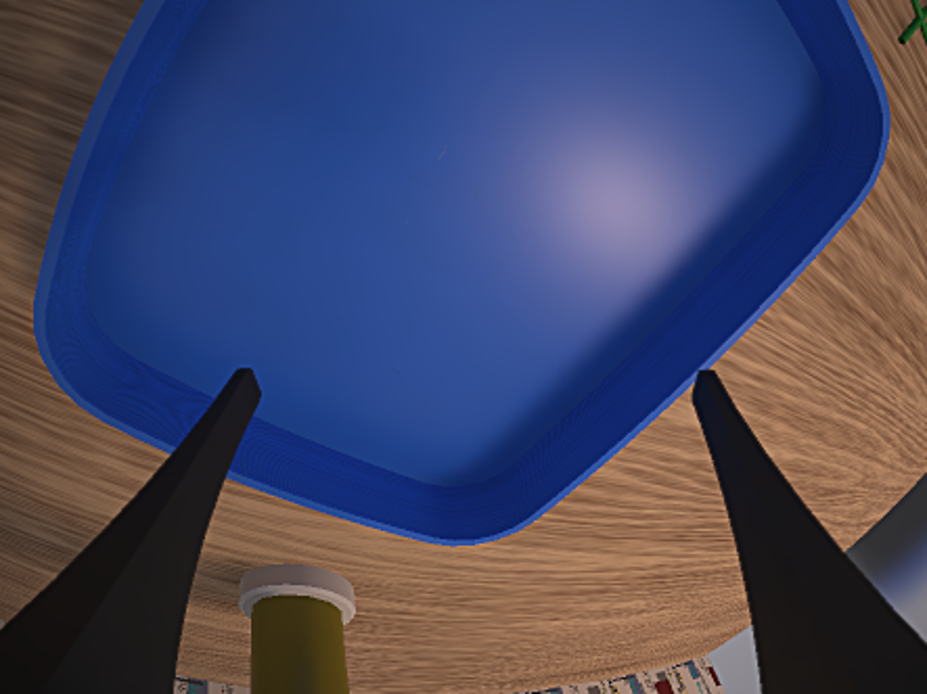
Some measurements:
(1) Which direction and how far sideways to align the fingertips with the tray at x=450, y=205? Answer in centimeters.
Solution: 1.4 to the left
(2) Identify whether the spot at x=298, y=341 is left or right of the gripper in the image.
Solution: left
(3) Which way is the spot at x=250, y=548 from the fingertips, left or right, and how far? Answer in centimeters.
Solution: 16.8 to the left
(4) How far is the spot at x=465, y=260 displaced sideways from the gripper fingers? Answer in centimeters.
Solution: 1.0 to the left
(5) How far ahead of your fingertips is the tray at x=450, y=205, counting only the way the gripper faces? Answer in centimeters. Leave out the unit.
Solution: 9.9
